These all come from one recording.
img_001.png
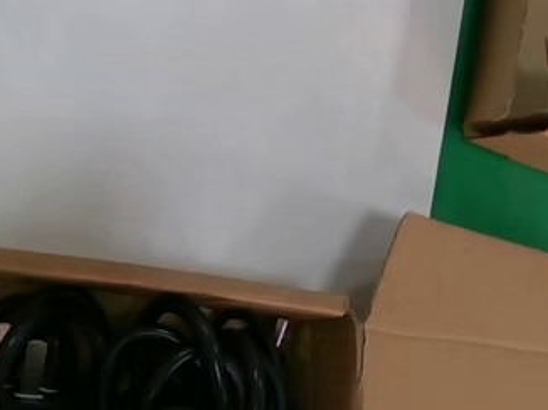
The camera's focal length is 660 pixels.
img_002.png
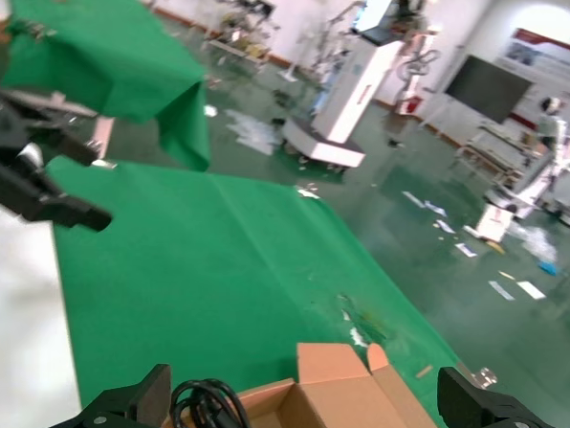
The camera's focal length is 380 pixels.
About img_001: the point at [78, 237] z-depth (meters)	0.25
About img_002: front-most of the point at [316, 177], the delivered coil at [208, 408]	delivered coil at [208, 408]
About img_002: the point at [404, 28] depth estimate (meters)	2.65
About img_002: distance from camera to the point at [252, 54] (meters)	5.08
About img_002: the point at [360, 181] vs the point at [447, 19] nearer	point at [360, 181]
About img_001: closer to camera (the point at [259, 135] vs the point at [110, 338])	point at [110, 338]
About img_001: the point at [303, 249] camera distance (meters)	0.29
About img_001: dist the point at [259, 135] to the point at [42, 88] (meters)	0.09
